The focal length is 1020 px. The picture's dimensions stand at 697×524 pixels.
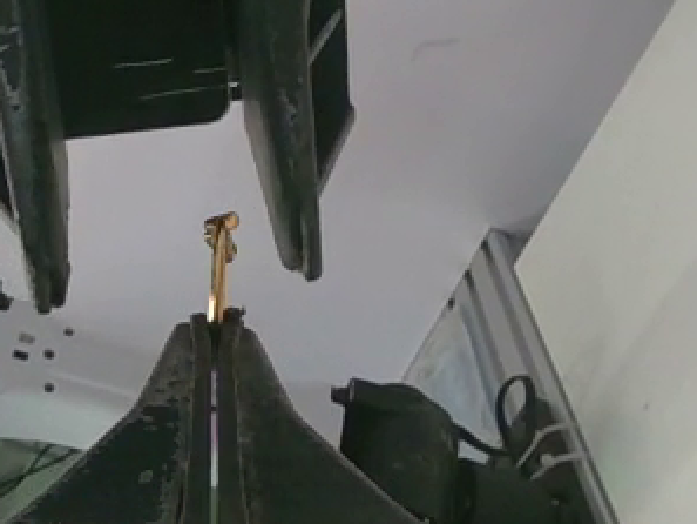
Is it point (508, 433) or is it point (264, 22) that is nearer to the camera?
point (264, 22)

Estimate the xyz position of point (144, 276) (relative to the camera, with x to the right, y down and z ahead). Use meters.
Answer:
(-0.174, 0.012, 0.842)

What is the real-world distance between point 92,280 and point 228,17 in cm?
66.1

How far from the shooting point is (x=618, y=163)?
2.257ft

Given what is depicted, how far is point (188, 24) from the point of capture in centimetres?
21.1

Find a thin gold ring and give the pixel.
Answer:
(219, 264)

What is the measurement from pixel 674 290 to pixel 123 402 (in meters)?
0.305

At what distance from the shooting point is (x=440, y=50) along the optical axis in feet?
2.485

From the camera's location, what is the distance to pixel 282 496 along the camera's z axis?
0.281 feet

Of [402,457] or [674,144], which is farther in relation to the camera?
[674,144]

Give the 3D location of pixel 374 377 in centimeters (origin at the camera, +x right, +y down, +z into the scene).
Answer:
(2.0, 10.1, 90.7)

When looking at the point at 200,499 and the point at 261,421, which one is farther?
the point at 261,421

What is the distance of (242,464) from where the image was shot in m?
0.093

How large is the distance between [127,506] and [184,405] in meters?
0.027

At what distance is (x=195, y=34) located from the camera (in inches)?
8.35

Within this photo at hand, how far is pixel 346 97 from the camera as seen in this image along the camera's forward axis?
220 mm

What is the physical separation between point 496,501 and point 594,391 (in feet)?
0.321

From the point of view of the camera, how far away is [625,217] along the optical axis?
2.150 ft
